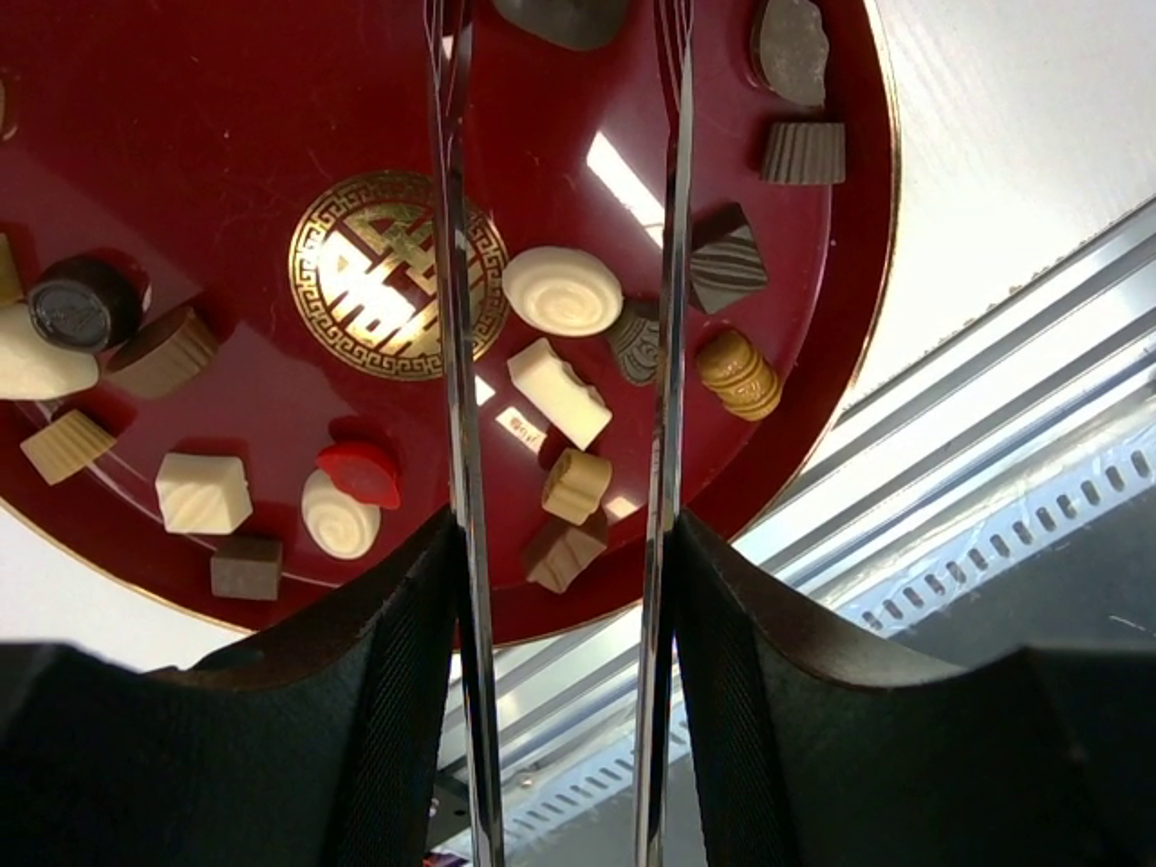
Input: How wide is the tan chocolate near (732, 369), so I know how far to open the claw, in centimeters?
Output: 2.0 cm.
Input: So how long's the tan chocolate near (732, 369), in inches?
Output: 1.3 in.
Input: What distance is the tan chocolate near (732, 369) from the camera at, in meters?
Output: 0.240 m.
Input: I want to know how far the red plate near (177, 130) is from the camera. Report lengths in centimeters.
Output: 19.7 cm.
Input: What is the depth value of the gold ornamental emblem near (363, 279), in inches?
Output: 8.9 in.
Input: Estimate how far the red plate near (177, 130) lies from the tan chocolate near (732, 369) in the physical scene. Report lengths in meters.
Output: 0.181 m.
